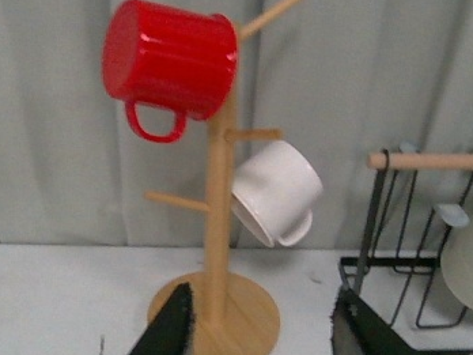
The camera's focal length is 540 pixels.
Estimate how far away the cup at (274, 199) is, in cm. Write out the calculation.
Actual size ≈ 7.9 cm
Edge pixels: (243, 224), (313, 168)
Size in pixels = √((313 − 243)² + (224 − 168)²) = 90 px
Distance from the camera = focal length × actual size ÷ size in pixels = 540 × 7.9 ÷ 90 = 47.4 cm
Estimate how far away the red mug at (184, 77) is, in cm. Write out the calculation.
Actual size ≈ 8.8 cm
Edge pixels: (102, 61), (230, 86)
Size in pixels = √((230 − 102)² + (86 − 61)²) = 130 px
Distance from the camera = focal length × actual size ÷ size in pixels = 540 × 8.8 ÷ 130 = 36.6 cm
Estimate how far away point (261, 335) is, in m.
0.50
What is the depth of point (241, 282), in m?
0.56
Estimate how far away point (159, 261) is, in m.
0.60
